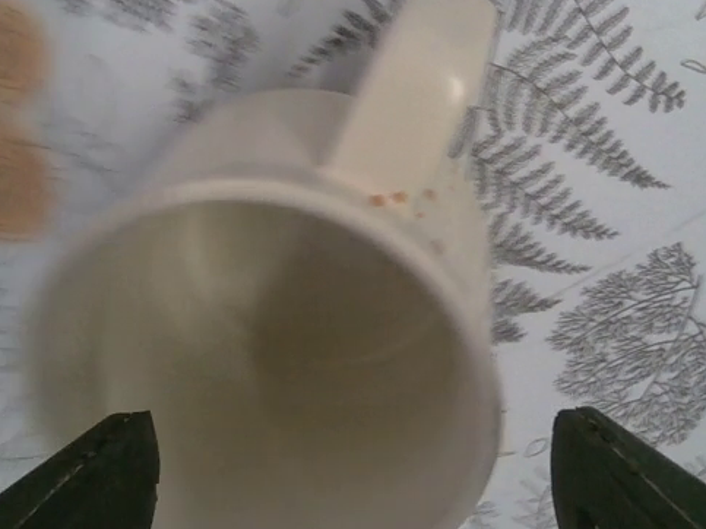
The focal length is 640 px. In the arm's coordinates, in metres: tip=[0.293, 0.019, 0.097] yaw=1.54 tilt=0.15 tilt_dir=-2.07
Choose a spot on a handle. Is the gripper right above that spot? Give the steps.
Handle: at (421, 85)
Spot straight below the gripper: (394, 220)
Gap right in the picture ≈ 0.008 m
Gap up in the picture ≈ 0.048 m
Picture right, in the arm's axes = (cos(yaw), sin(yaw)) = (cos(1.54), sin(1.54)) = (0.031, 1.000)
Picture up, in the arm's axes = (-sin(yaw), cos(yaw)) = (-1.000, 0.031)
Move = gap right · picture right + gap up · picture up = 0.008 · (0.031, 1.000) + 0.048 · (-1.000, 0.031) = (-0.048, 0.009) m
Goal = tip + move = (0.293, 0.019) + (-0.048, 0.009) = (0.245, 0.028) m
Distance to move = √((-0.048)² + 0.009²) = 0.049 m
Lined up (within 0.02 m)? 0.049 ≥ 0.02, so no
